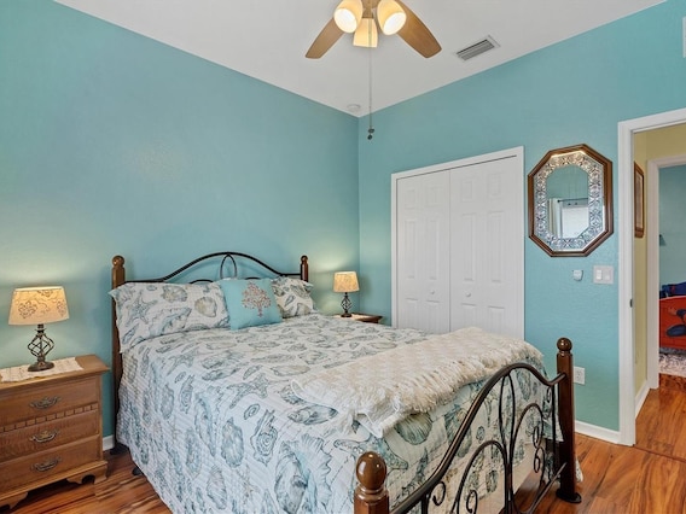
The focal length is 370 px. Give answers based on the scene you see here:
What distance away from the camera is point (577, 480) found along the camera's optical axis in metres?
2.05

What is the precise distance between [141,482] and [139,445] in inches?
8.2

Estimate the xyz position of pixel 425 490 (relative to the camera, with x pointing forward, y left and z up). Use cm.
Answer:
(101, -23, -64)

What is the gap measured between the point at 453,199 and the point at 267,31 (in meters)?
2.09

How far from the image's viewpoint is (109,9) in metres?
2.49

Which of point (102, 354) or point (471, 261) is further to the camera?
point (471, 261)

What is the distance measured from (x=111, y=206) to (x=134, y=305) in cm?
75

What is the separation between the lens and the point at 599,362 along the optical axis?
264 centimetres

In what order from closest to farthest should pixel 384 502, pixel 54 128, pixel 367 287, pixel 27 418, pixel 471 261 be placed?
pixel 384 502, pixel 27 418, pixel 54 128, pixel 471 261, pixel 367 287

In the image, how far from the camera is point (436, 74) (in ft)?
11.0

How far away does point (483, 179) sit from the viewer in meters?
3.27

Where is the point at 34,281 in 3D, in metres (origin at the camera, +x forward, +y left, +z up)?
(2.31, 1.90, -0.15)

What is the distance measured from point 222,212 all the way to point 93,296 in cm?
115

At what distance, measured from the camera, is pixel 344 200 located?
425cm

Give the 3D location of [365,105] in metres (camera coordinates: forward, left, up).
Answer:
(4.07, -0.25, 1.66)

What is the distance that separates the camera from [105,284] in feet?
8.45

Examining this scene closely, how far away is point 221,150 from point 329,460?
9.24ft

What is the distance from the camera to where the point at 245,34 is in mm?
2754

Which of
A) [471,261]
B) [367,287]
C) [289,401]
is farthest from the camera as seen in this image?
[367,287]

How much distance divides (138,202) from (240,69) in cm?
149

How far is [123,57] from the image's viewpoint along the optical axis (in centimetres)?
268

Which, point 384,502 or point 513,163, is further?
point 513,163
